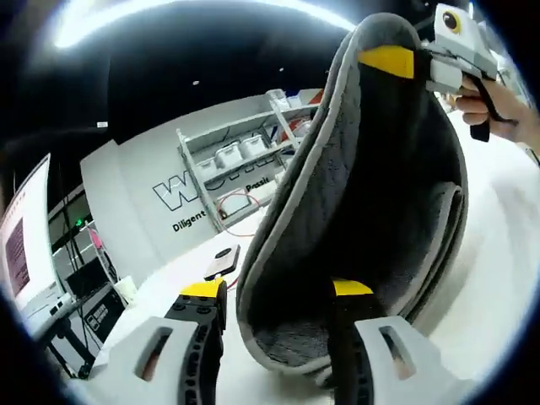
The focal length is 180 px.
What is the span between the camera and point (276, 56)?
217.5 centimetres

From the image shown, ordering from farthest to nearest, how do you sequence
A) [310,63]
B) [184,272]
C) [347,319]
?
1. [310,63]
2. [184,272]
3. [347,319]

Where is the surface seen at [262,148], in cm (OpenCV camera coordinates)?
(-14.3, -74.2, 237.9)

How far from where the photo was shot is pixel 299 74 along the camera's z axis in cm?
296.3

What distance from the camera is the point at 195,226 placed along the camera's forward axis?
2421 millimetres

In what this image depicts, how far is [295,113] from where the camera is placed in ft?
9.64

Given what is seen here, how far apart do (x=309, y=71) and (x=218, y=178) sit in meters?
2.89

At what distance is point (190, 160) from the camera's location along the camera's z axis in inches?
73.57

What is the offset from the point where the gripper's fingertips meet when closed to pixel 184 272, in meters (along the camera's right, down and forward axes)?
(-0.283, 0.178, 0.366)

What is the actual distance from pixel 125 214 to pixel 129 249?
45.9 cm

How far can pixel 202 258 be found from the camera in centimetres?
56.3

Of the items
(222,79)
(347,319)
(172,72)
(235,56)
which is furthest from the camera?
(222,79)

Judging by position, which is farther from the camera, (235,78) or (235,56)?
(235,78)

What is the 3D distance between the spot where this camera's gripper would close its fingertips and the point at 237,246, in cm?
36.4

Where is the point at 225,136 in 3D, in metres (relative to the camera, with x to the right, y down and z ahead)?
(-0.712, -0.985, 2.481)

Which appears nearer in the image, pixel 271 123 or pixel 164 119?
pixel 164 119

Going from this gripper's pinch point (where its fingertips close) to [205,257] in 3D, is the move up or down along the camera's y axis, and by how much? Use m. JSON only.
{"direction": "down", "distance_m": 0.138}

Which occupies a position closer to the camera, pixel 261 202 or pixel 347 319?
pixel 347 319

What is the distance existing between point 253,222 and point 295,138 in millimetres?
2164

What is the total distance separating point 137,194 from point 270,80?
118.05 inches

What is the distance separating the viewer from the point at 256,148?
91.55 inches

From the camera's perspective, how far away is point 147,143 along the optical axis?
7.007 feet

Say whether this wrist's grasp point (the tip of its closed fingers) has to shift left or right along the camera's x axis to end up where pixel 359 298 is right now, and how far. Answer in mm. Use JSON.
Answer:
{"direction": "right", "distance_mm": 47}

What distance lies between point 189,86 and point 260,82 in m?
1.35

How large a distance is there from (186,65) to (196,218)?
2153 millimetres

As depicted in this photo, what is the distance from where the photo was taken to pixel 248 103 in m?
3.03

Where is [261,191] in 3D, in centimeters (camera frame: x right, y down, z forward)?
(-17.0, -15.3, 249.9)
